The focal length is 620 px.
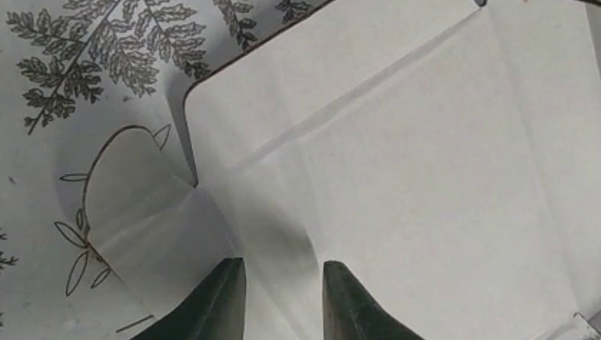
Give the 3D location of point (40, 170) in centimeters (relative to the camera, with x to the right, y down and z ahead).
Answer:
(-5.2, 0.0, 12.2)

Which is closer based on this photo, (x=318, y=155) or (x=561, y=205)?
(x=318, y=155)

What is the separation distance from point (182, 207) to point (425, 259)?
7.5 centimetres

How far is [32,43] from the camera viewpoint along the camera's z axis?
0.116 meters

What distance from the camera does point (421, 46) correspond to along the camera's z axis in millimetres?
154

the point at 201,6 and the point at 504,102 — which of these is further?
the point at 504,102

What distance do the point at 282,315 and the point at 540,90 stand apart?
0.096 m

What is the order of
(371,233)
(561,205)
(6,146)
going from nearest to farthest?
(6,146) < (371,233) < (561,205)

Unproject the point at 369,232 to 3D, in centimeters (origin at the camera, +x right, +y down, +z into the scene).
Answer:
(1.8, 1.7, 16.5)

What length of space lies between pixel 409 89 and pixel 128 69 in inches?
2.74

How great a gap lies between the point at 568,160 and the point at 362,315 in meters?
0.114

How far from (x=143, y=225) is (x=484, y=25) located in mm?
99

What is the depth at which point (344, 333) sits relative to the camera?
98 mm

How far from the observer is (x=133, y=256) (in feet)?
0.449

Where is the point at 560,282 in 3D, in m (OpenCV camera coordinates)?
(0.087, 0.038, 0.206)

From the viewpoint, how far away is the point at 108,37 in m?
0.122

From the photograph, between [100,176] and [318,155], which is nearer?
[100,176]

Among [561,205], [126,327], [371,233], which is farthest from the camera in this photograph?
[561,205]

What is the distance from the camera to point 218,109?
0.135m

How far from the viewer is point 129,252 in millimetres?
136

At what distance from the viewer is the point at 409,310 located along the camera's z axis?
0.181m

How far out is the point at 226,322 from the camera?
11.8 cm
